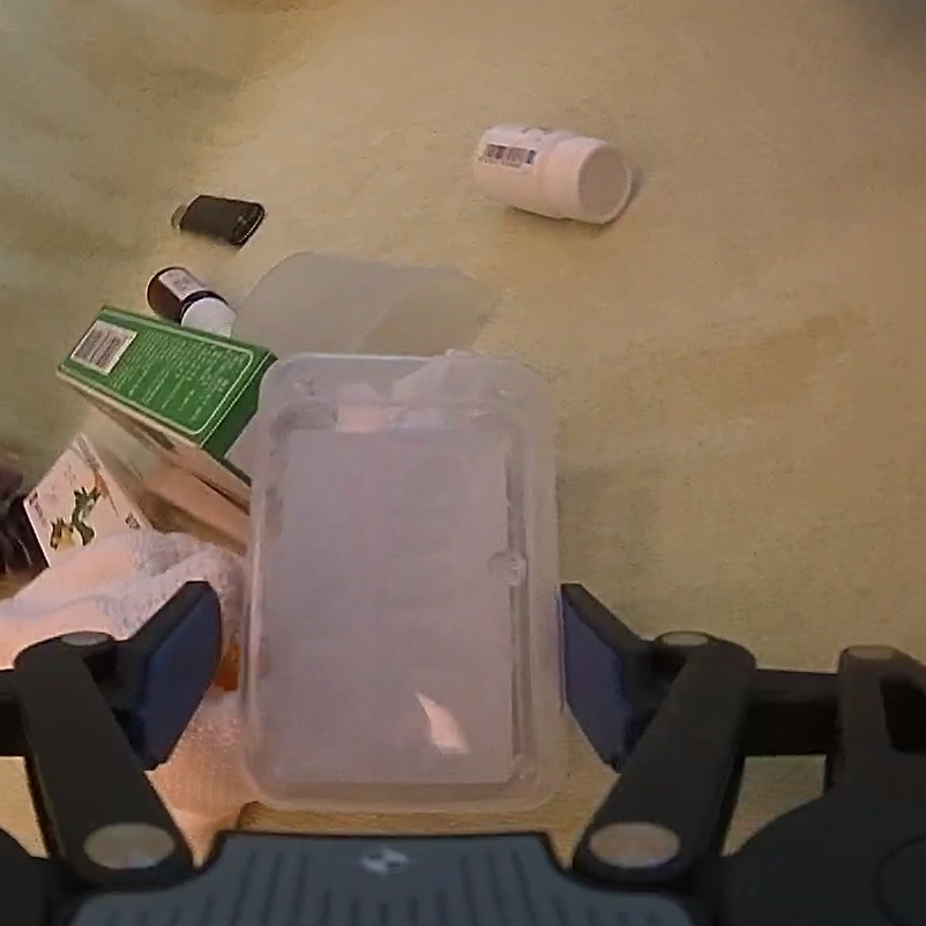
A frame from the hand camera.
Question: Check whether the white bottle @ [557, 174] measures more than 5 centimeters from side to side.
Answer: no

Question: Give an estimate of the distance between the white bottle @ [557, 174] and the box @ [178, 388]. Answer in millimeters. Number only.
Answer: 120

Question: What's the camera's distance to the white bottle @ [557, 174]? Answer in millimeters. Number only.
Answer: 237

